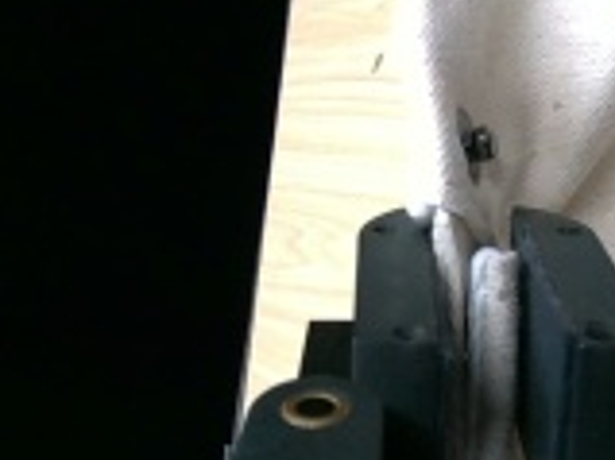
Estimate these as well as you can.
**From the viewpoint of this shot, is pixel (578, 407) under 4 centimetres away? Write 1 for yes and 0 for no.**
0

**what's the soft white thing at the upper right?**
It's a piece of white fabric with a small dark mark on it.

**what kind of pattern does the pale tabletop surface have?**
It has a light wood grain pattern.

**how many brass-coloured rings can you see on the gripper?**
There is one brass-coloured ring visible.

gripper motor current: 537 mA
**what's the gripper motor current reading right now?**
537 mA

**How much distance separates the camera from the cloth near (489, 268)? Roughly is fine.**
10 centimetres

